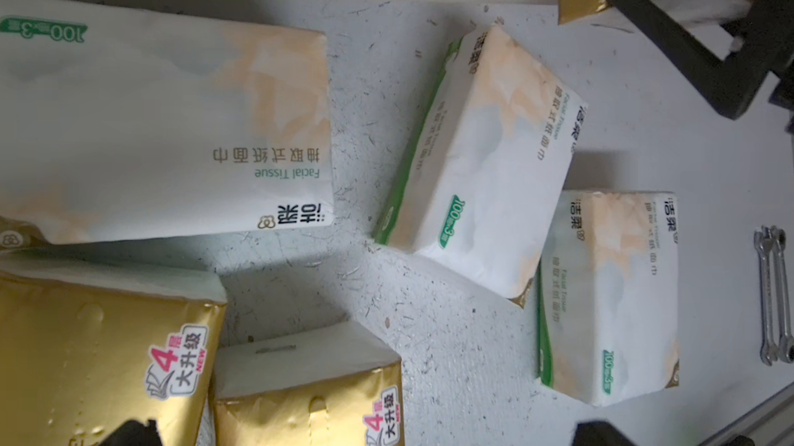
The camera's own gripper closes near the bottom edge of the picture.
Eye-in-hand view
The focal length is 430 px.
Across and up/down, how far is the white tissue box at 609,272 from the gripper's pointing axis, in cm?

You'd move 15.8 cm right and 8.1 cm down.

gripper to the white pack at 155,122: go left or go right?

For the white pack at 155,122, it's left.

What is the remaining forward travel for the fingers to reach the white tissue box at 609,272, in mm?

170 mm in the pointing direction.

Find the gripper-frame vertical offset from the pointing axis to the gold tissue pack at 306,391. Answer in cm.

Go 6.2 cm down.

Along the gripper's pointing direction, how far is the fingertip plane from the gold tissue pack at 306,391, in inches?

2.6 in along the approach axis.

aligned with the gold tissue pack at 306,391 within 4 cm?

no

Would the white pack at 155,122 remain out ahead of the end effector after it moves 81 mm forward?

yes

